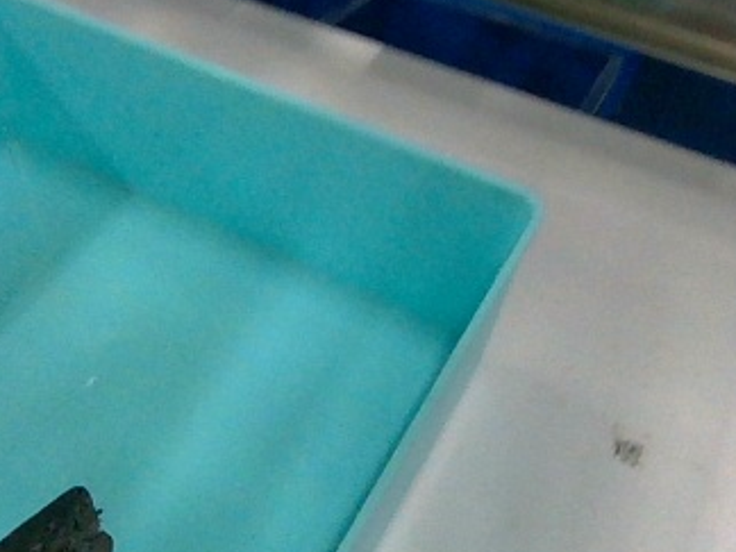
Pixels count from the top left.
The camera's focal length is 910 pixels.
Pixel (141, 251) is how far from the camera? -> 47.8 cm.
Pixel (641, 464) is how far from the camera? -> 41.3 cm.
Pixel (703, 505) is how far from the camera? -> 40.1 cm.
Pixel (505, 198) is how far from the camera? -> 39.0 cm.
